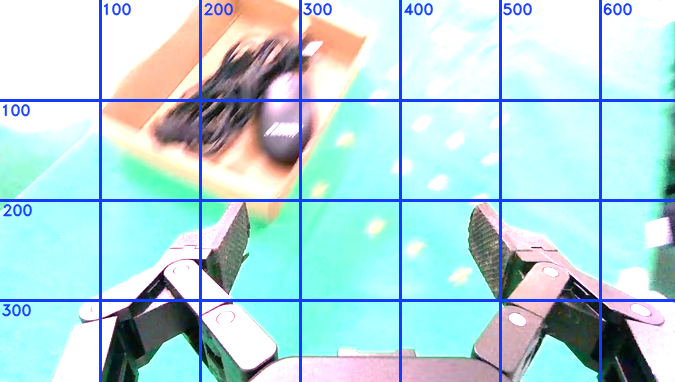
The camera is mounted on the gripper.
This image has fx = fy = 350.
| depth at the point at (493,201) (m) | 0.357 |
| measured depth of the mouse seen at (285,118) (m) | 0.329 |
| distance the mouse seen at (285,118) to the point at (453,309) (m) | 0.233 |
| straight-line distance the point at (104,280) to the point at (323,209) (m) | 0.196 |
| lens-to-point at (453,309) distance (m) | 0.305 |
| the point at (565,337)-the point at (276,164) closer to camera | point at (565,337) |
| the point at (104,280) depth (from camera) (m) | 0.287 |
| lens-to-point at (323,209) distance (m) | 0.335 |
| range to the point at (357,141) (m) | 0.374 |
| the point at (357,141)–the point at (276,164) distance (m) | 0.091 |
